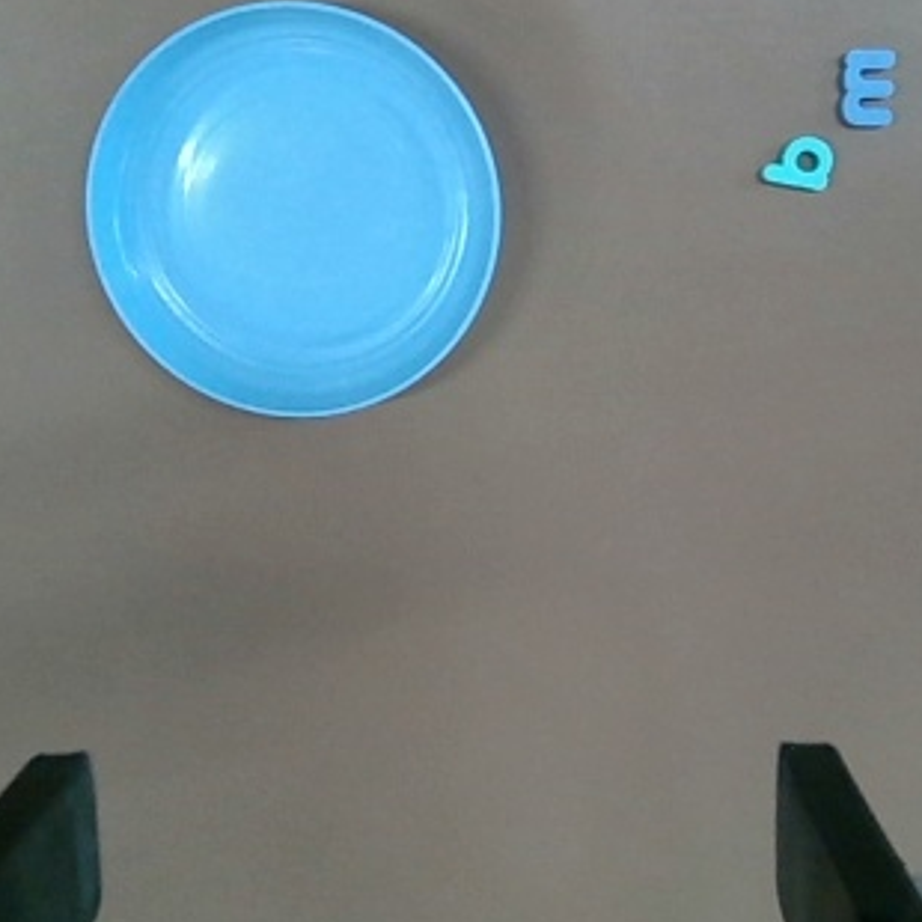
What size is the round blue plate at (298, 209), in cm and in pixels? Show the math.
Actual size ≈ 19.7 cm
Edges: (87, 209), (501, 209)
Size in the image = 501 − 87 = 414 px
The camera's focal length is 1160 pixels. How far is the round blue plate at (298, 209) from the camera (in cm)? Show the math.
Depth = focal length × actual size ÷ size in the image = 1160 × 19.7 ÷ 414 = 55.2 cm
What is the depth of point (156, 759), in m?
0.625
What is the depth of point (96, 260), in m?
0.547
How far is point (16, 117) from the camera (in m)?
0.562
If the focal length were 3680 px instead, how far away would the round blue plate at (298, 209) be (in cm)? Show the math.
Depth = focal length × actual size ÷ size in the image = 3680 × 19.7 ÷ 414 = 175.1 cm
